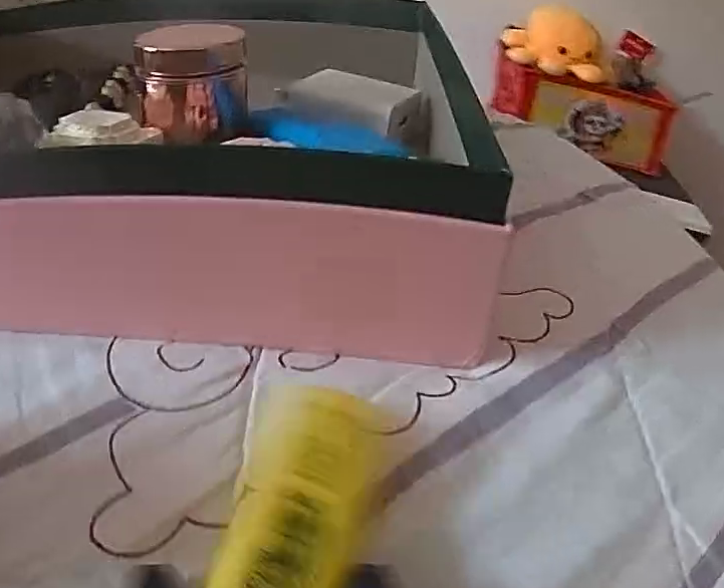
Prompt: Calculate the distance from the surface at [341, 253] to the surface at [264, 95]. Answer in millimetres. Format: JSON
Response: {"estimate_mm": 203}

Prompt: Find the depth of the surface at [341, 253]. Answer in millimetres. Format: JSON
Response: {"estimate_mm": 152}

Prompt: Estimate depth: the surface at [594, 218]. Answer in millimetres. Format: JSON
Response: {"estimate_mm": 251}

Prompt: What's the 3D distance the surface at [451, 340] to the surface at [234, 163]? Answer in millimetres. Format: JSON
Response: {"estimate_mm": 73}

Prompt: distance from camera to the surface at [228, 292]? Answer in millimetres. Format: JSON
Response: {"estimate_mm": 159}

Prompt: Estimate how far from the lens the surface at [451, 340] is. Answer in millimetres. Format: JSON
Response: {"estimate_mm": 166}

